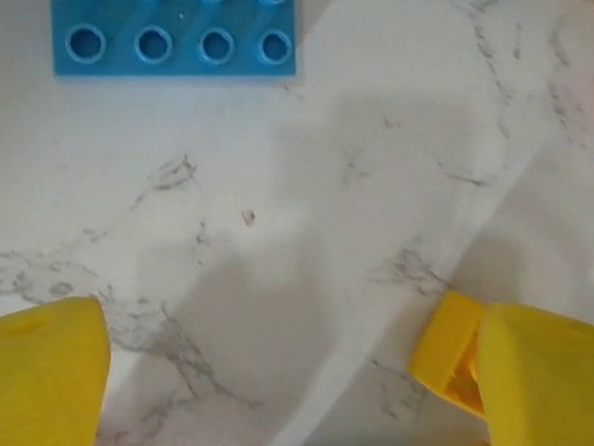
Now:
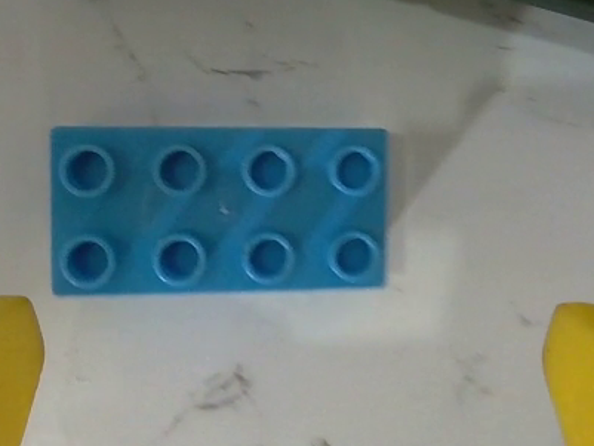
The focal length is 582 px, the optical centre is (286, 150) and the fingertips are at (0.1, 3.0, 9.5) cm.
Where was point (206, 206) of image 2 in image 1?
[168, 12]
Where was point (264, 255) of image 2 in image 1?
[213, 44]
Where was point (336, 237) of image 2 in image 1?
[263, 34]
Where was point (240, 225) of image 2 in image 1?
[194, 25]
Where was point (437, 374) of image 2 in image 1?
[329, 162]
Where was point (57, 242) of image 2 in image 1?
[59, 31]
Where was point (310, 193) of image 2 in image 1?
[242, 5]
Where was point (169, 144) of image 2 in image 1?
out of view
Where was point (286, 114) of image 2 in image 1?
out of view
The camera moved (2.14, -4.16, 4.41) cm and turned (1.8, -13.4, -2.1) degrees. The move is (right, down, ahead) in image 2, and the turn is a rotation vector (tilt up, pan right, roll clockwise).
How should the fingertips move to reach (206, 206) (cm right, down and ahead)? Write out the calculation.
In image 1: (168, 12)
Lens distortion: small
Corrected for the turn = (168, 12) rotated by (-1.8, 13.4, 2.1) degrees = (311, 32)
Parallax in y = 32 − 206 = -174 px
Pixels from centre = 32 − 150 = -118 px
Depth = (focal length × move down − pixels from centre × move ahead) ÷ parallax = (582 × (-4.16) − (-118) × 4.41) ÷ (-174) = (-2421.12 − (-520.38)) ÷ (-174) = -1900.74 ÷ (-174) = 10.9 cm
Right of the camera = (x − centre x) × depth ÷ focal length = (206 − 286) × 10.9 ÷ 582 = -1.5 cm
Down from the camera = (y − centre y) × depth ÷ focal length = (206 − 150) × 10.9 ÷ 582 = 1.0 cm
From the fingertips = (right, down, depth) − fingertips = (-1.5, 1.0, 10.9) − (0.1, 3.0, 9.5) = (-1.6, -2.0, 1.4) cm
Between the fingers? no
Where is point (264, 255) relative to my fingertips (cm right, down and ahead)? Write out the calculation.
In image 1: (213, 44)
Lens distortion: small
Corrected for the turn = (213, 44) rotated by (-1.8, 13.4, 2.1) degrees = (353, 63)
Parallax in y = 63 − 255 = -192 px
Pixels from centre = 63 − 150 = -87 px
Depth = (focal length × move down − pixels from centre × move ahead) ÷ parallax = (582 × (-4.16) − (-87) × 4.41) ÷ (-192) = (-2421.12 − (-383.67)) ÷ (-192) = -2037.45 ÷ (-192) = 10.6 cm
Right of the camera = (x − centre x) × depth ÷ focal length = (264 − 286) × 10.6 ÷ 582 = -0.4 cm
Down from the camera = (y − centre y) × depth ÷ focal length = (255 − 150) × 10.6 ÷ 582 = 1.9 cm
From the fingertips = (right, down, depth) − fingertips = (-0.4, 1.9, 10.6) − (0.1, 3.0, 9.5) = (-0.5, -1.1, 1.1) cm
Between the fingers? maybe
